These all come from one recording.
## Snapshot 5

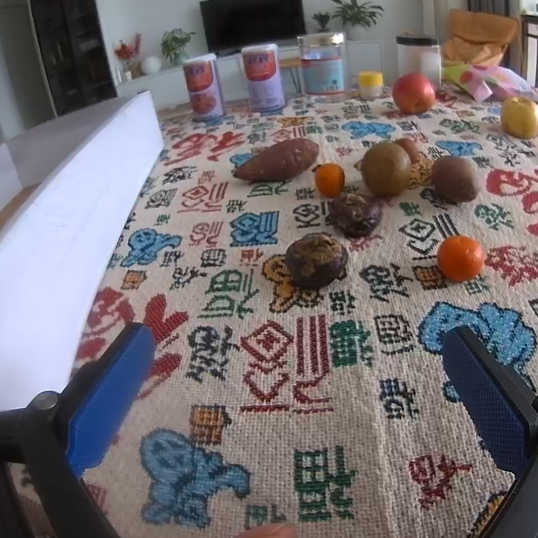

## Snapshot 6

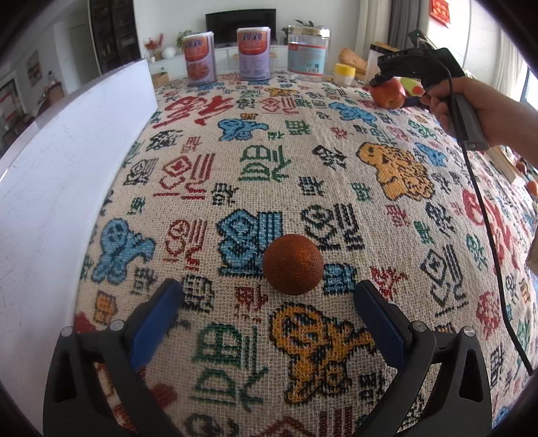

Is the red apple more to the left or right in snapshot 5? Right
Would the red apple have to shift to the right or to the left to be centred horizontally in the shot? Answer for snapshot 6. Left
